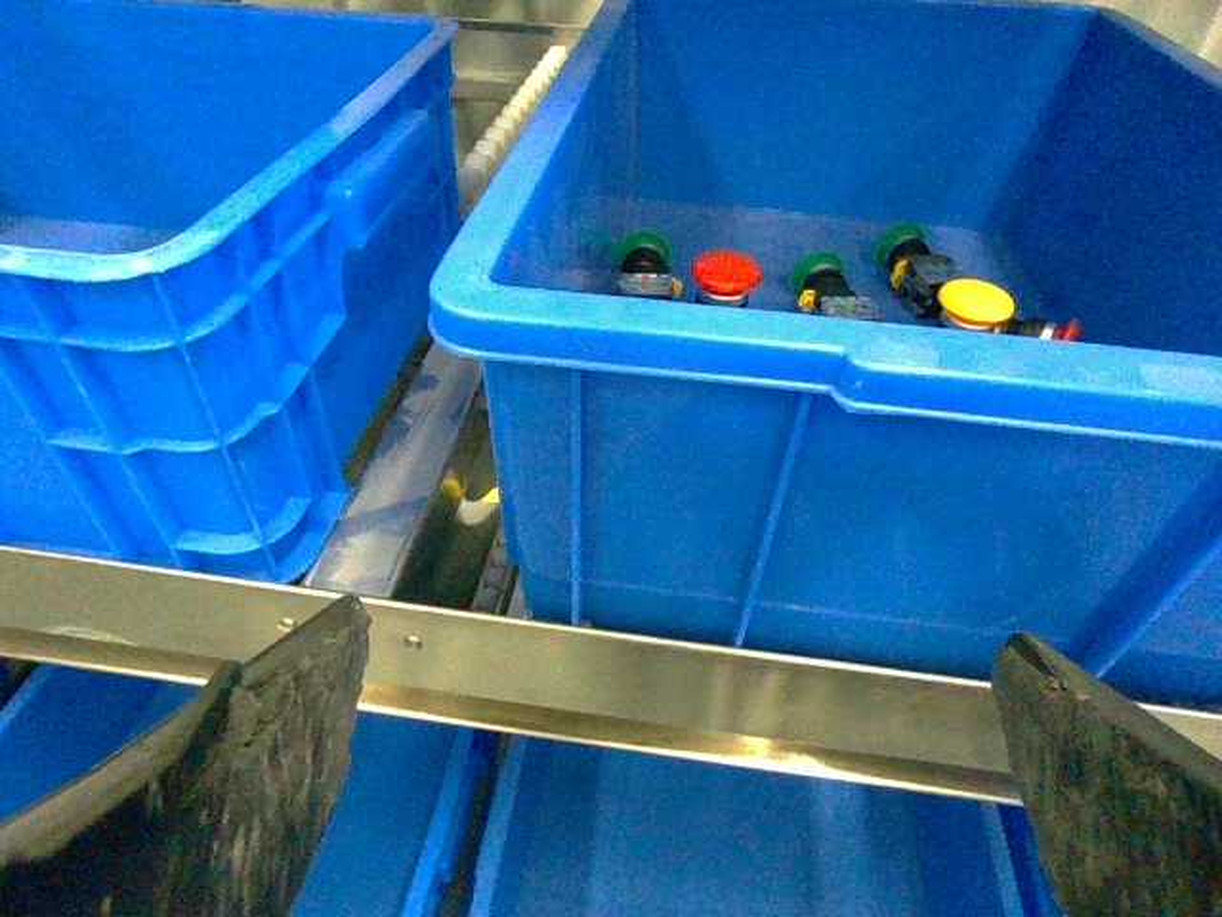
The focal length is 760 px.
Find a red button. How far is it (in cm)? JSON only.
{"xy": [726, 272], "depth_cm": 44.9}
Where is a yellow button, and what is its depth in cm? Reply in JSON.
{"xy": [976, 300], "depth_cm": 44.9}
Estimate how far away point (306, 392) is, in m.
0.318
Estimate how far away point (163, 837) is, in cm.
6.5
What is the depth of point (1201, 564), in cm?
22.7
